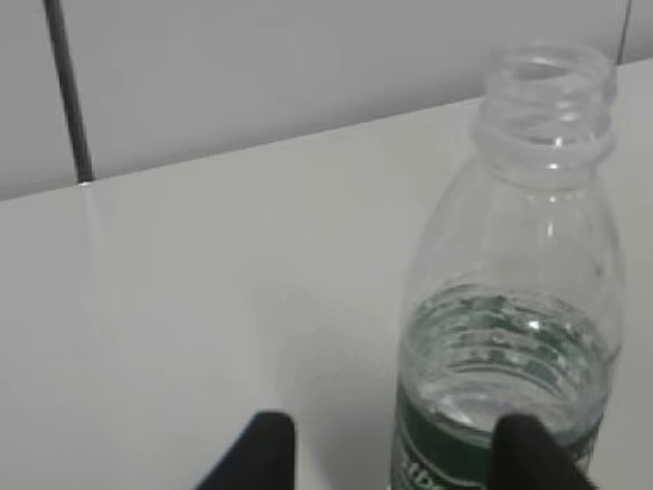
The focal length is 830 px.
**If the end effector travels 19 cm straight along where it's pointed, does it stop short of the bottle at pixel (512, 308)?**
No.

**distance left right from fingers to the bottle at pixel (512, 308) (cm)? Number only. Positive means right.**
2.9

